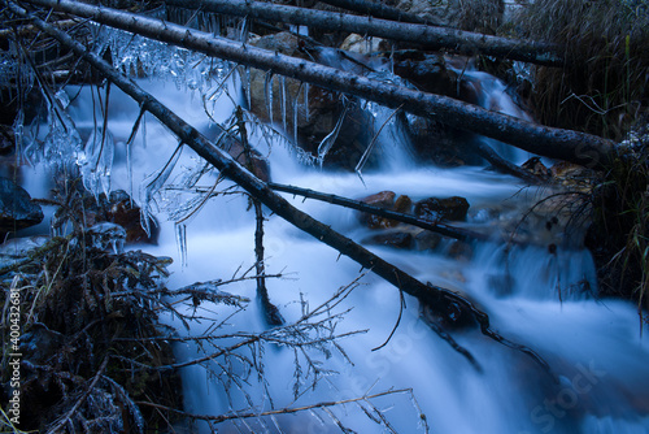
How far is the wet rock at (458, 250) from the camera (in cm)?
384.2
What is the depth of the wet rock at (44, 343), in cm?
163.2
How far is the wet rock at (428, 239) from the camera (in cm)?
401.2
